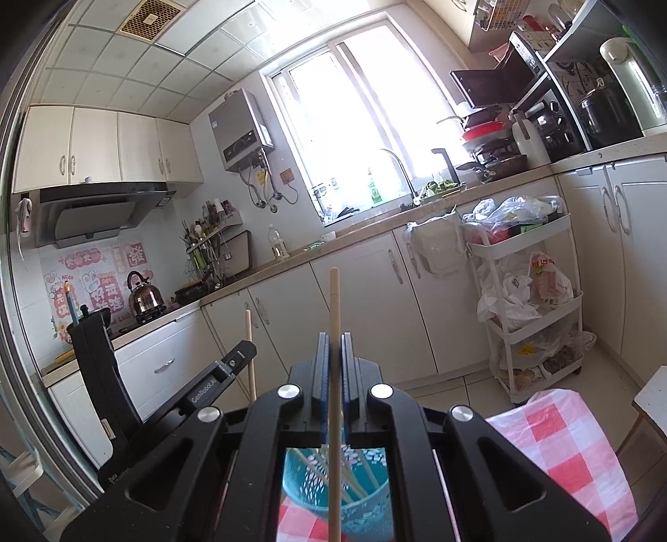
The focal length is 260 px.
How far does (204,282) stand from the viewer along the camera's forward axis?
5.085ft

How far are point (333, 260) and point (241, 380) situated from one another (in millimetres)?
950

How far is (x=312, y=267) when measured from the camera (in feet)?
3.581

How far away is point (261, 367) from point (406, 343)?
799 millimetres

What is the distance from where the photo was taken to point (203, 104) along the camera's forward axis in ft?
5.146

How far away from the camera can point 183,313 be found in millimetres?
1210

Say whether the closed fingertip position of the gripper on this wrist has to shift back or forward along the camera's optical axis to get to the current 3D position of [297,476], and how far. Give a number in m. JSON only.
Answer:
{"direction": "forward", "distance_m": 0.089}

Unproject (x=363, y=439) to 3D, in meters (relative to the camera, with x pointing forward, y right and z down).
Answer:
(0.069, 0.009, 0.050)

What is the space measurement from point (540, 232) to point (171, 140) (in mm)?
2311

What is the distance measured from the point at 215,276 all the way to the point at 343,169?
44.80 inches

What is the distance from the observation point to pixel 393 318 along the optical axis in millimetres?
1039

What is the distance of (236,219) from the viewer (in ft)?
5.610

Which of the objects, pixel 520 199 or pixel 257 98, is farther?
pixel 257 98

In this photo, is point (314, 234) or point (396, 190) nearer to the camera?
point (396, 190)

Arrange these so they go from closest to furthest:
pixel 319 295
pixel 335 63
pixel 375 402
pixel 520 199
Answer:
pixel 375 402 < pixel 520 199 < pixel 319 295 < pixel 335 63

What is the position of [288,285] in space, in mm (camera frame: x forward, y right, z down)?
(1147, -211, 30)

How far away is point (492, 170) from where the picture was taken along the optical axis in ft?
2.642

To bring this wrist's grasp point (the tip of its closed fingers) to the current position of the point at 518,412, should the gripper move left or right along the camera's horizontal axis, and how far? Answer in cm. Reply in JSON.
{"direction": "right", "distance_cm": 29.5}

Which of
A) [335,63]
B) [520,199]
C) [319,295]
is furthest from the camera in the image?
[335,63]

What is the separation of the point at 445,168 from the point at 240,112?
1353 millimetres

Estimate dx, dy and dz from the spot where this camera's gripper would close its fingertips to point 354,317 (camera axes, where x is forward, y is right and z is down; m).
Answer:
(0.963, 0.080, 0.130)

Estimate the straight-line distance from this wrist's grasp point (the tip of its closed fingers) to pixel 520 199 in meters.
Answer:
0.751

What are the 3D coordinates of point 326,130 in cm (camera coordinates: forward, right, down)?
(152.3, -6.0, -99.9)

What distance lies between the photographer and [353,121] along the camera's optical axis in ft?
4.805

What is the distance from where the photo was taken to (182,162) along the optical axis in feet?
5.180

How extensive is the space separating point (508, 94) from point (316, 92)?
127.8 centimetres

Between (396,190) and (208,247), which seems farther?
(208,247)
